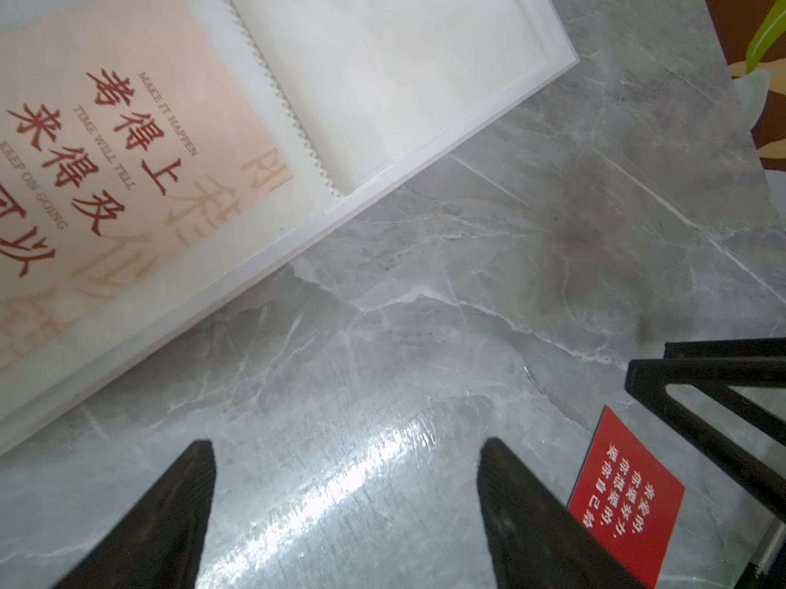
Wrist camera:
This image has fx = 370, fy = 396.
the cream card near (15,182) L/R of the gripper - Left.
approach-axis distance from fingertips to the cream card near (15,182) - 6.5 cm.
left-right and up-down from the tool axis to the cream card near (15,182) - Left by 11.6 cm, up by 4.9 cm.
